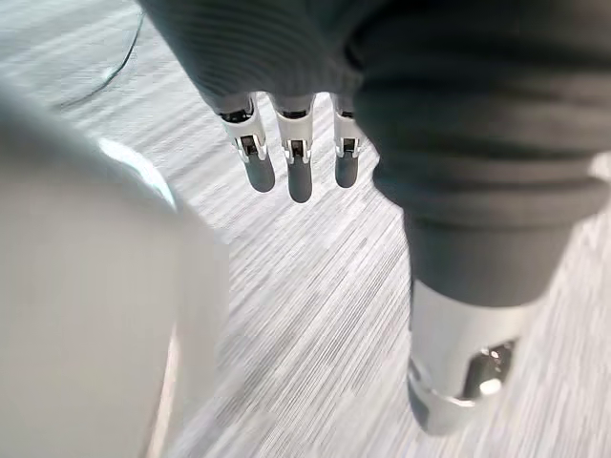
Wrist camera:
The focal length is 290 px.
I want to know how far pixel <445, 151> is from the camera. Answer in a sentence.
I'd estimate 0.049 m.

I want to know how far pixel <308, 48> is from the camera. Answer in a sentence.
I'd estimate 0.063 m.

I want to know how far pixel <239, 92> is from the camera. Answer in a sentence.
I'd estimate 0.092 m.

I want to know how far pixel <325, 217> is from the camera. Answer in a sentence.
I'd estimate 0.685 m.

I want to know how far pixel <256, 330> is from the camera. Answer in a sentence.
I'd estimate 0.563 m.

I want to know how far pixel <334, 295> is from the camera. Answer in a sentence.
I'd estimate 0.681 m.

